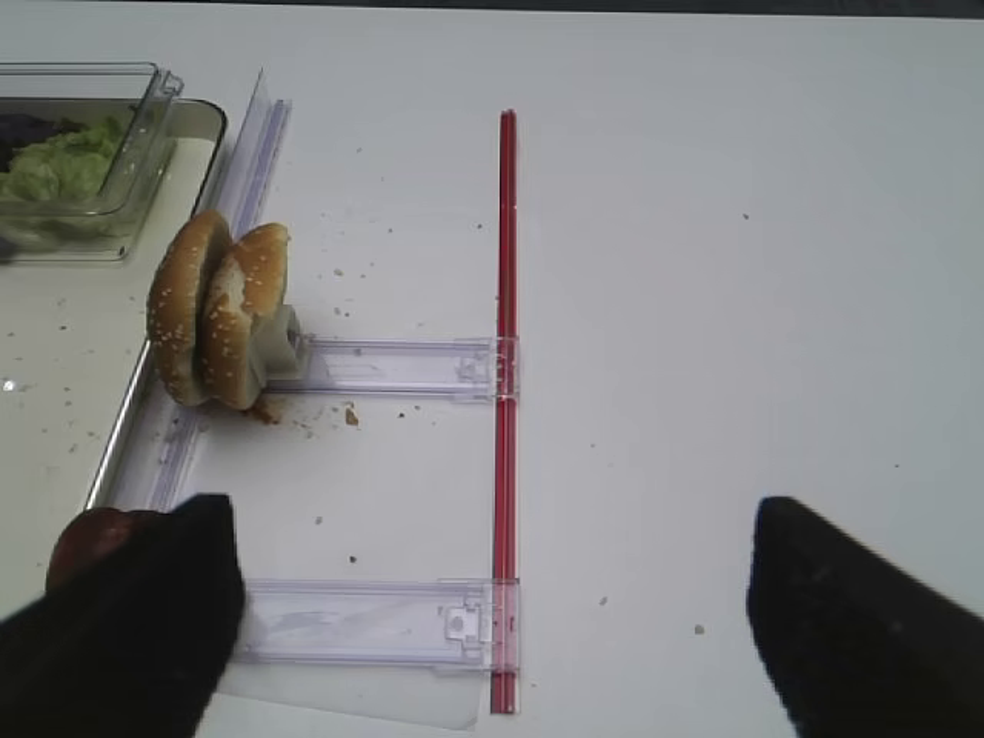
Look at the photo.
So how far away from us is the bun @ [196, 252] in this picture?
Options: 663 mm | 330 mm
330 mm
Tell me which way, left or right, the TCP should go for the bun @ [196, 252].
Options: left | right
left
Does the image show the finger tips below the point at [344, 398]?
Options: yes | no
yes
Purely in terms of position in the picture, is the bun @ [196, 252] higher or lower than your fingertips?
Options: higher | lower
higher
